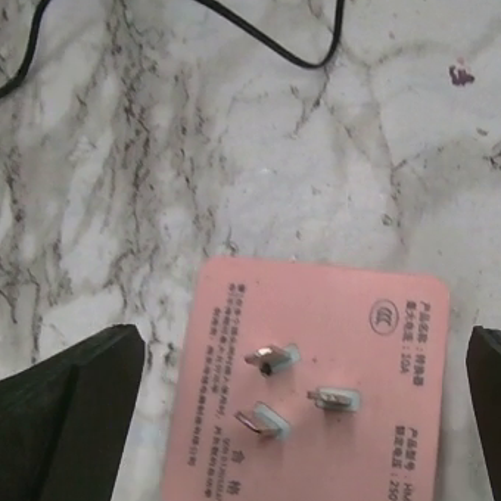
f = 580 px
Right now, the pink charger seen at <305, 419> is 2.7cm from the gripper tips.
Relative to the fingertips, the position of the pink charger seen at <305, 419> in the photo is lower.
